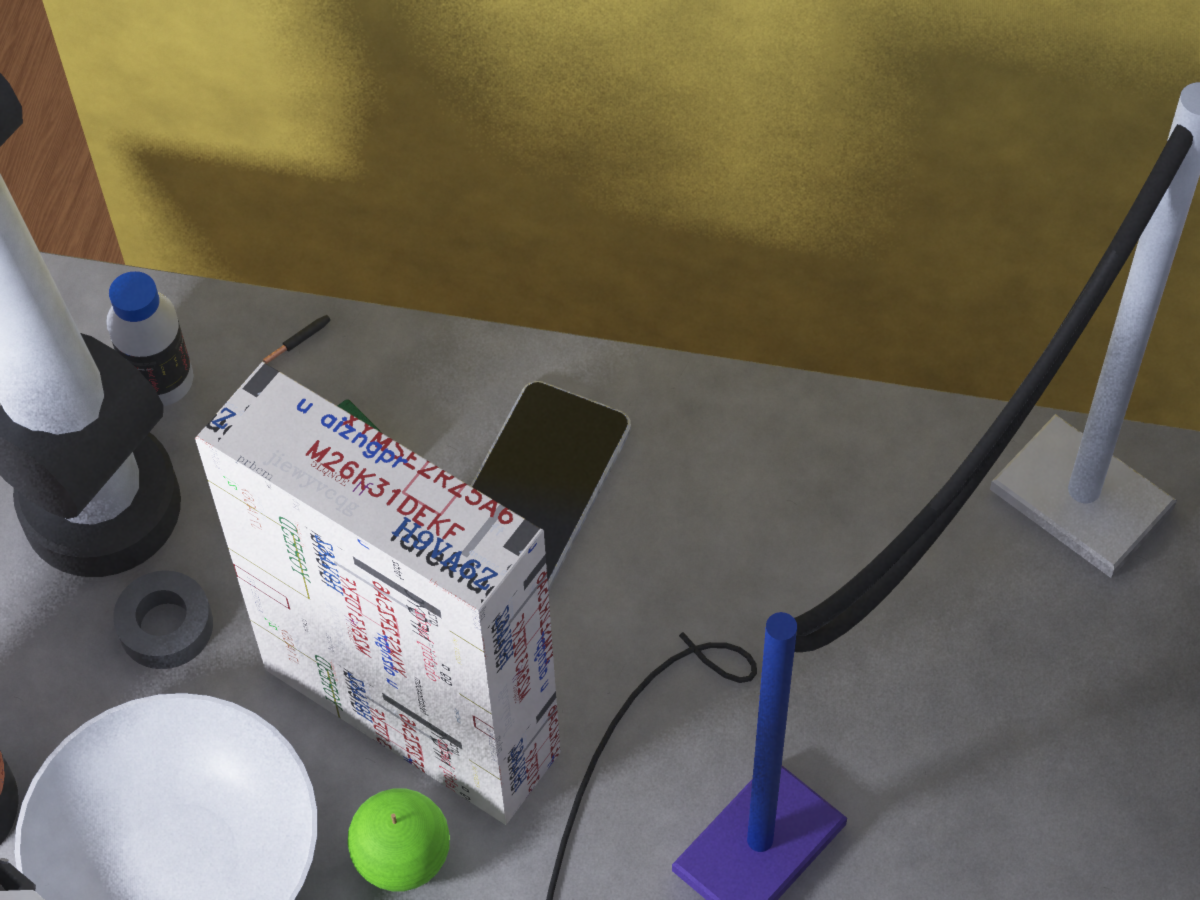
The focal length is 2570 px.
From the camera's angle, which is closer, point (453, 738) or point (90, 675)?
point (453, 738)

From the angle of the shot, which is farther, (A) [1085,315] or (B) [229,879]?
(B) [229,879]

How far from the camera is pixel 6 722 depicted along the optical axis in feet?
5.223

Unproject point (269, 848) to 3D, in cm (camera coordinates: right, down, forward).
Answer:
(-19.8, 23.8, 153.7)

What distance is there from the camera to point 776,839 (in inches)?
60.19

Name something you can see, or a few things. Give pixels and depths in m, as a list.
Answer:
- bottle (149, 335): 1.638 m

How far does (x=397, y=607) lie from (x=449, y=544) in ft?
0.219

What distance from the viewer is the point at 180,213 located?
1996 millimetres

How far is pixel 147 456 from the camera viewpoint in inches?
64.77

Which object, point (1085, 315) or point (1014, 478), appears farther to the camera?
point (1014, 478)

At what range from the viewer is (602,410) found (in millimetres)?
1688

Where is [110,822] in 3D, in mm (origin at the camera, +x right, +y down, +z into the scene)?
(-295, 225, 1552)

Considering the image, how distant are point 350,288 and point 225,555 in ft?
1.451

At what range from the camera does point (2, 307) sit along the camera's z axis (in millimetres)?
1433

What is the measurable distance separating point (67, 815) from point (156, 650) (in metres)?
0.118

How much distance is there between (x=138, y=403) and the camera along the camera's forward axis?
156.0 centimetres

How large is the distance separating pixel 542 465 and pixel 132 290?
0.932 feet

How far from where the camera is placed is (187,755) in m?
1.563
